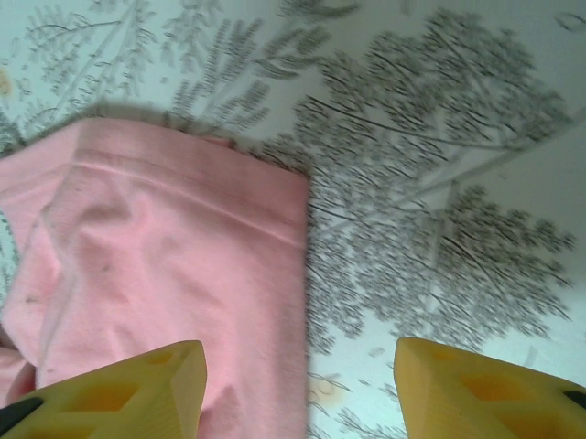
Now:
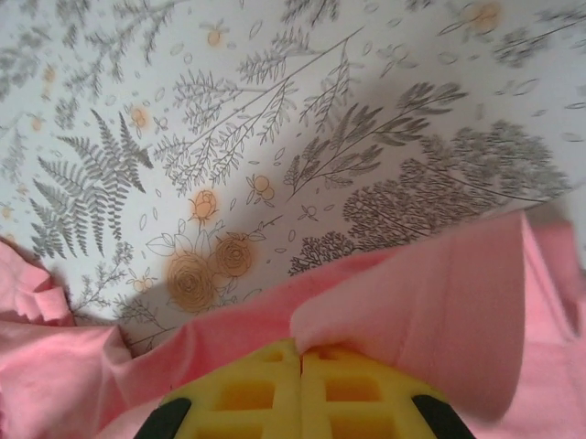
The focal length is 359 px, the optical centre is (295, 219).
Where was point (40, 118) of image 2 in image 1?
out of view
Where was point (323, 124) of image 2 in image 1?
[190, 60]
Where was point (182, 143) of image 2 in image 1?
[47, 109]
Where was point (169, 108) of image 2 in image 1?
[26, 64]
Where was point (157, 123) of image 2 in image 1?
[19, 85]
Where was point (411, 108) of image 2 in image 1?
[302, 12]
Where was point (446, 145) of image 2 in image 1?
[357, 68]
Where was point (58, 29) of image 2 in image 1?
out of view
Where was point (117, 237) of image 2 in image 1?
[11, 232]
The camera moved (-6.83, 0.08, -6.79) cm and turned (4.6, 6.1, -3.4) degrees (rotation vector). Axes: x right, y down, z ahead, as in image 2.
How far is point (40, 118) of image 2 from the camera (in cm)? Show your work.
Match in image 1: out of view, so can't triangulate
Depth by eye ~ 28.7 cm
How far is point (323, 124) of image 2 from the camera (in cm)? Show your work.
Match in image 1: (190, 60)
Lens distortion: small
With the camera's turn undone = (190, 60) rotated by (-4.6, -6.1, 3.4) degrees = (160, 81)
Parallax in x = 160 - 323 = -163 px
Pixels from centre = 160 - 295 = -135 px
Depth = (focal length * move right - pixels from centre * move ahead) / parallax = (359 * (-6.83) - (-135) * (-6.79)) / (-163) = (-2451.97 - 916.65) / (-163) = -3368.62 / (-163) = 20.7 cm
